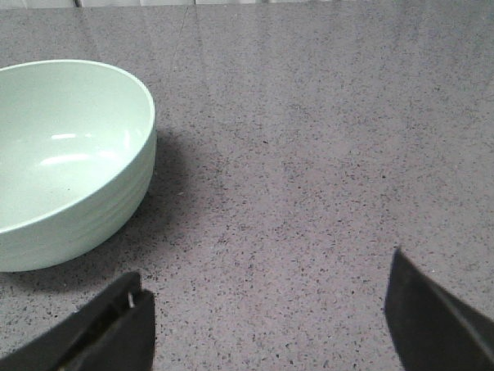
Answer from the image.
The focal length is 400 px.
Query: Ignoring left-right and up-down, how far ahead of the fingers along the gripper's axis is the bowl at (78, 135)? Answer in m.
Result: 0.284 m along the approach axis.
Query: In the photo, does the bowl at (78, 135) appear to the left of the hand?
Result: Yes
